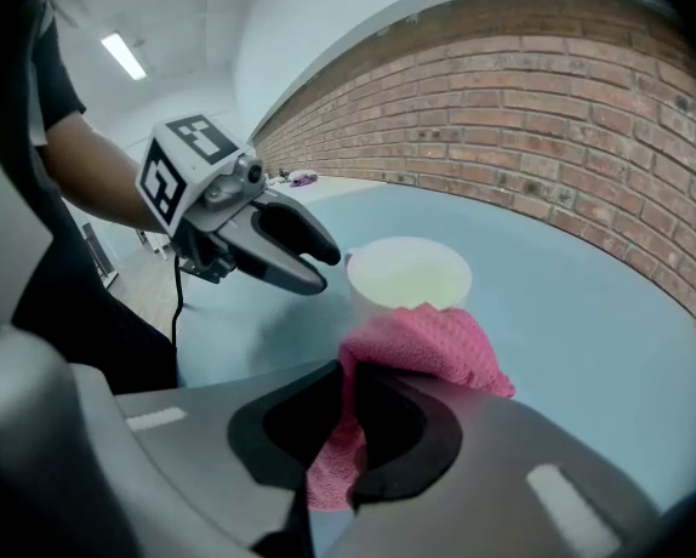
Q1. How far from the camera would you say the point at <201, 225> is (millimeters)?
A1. 109

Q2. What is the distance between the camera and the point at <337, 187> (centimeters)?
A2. 78.6

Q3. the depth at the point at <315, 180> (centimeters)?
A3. 102.6

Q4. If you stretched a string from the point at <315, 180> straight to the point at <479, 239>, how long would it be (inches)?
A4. 39.5

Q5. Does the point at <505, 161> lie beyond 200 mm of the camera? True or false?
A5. true

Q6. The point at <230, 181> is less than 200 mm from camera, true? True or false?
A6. true

